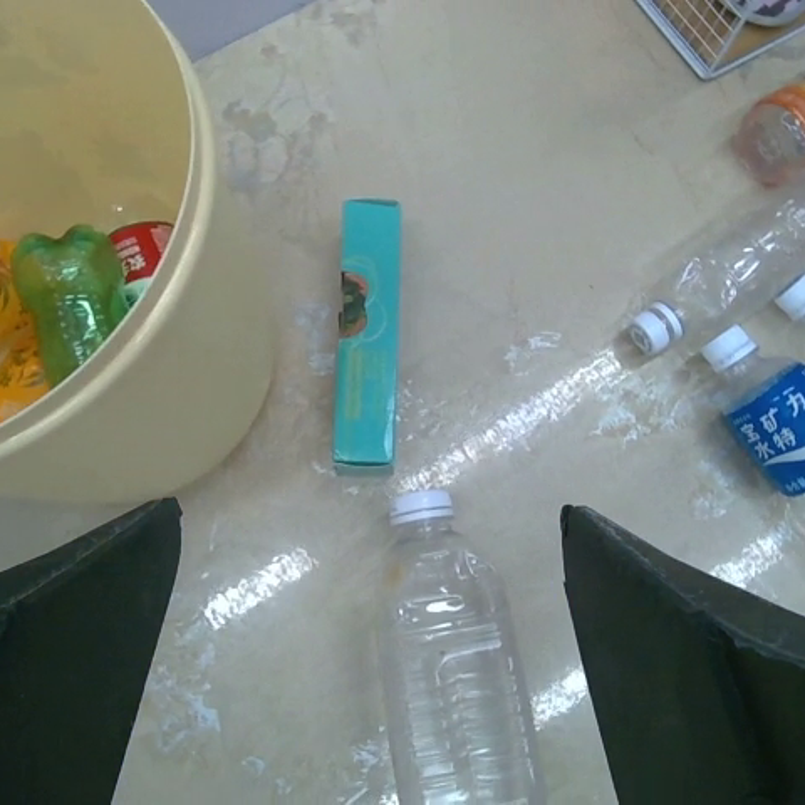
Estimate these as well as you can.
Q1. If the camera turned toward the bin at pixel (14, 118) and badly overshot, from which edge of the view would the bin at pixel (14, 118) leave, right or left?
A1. Right

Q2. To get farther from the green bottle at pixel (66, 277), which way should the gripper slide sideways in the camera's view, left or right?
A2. Right

